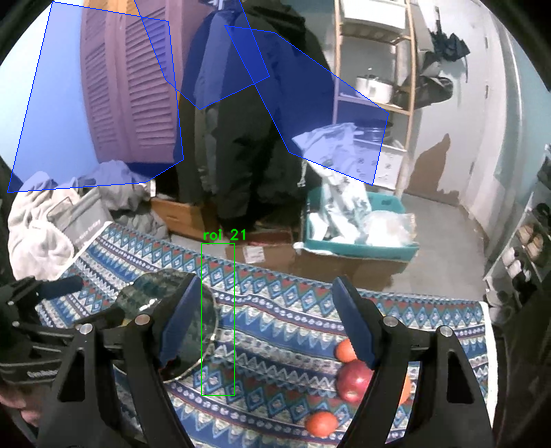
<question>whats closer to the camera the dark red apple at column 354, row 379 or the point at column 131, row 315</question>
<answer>The dark red apple at column 354, row 379.</answer>
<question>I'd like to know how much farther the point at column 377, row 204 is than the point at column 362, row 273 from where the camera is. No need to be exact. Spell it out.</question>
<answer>Twelve centimetres.</answer>
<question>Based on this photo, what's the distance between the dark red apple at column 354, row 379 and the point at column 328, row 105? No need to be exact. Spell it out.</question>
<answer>Eighty-two centimetres.</answer>
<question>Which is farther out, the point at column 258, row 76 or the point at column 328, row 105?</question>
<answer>The point at column 328, row 105.</answer>
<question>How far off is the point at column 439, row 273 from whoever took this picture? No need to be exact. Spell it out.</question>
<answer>Eighty-four centimetres.</answer>
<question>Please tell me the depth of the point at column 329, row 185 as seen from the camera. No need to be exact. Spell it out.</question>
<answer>Fifty-seven centimetres.</answer>
